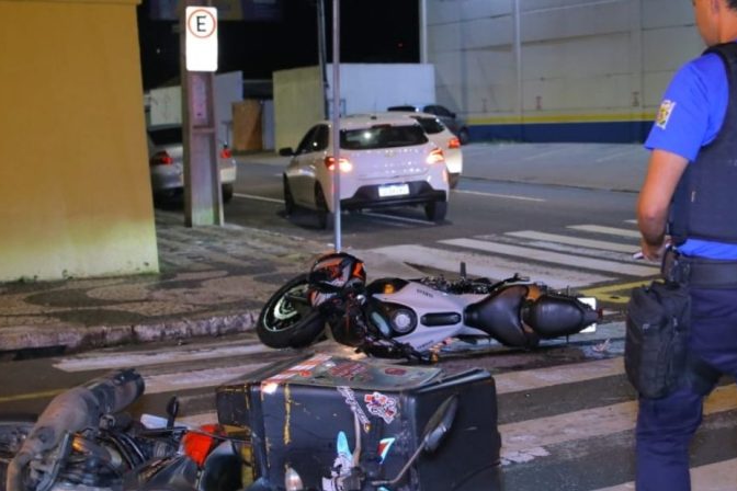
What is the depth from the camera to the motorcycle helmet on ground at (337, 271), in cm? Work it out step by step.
Edge pixels: (307, 272), (365, 267)
True span parallel to the image plane ≈ 39.2 cm
Span in pixels = √((365 − 307)² + (272 − 267)²) = 58 px
Focal length ≈ 1180 px
Depth = focal length × true span ÷ span in pixels = 1180 × 39.2 ÷ 58 = 797.5 cm
